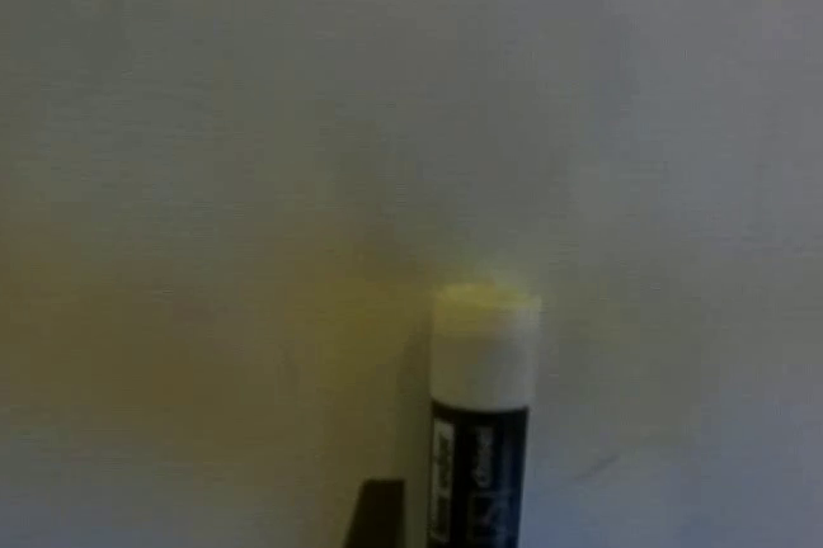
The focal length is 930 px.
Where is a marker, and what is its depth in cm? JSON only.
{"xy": [485, 315], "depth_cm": 15.7}
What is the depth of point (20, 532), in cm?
16.6
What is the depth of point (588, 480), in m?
0.177
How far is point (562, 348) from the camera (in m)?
0.169
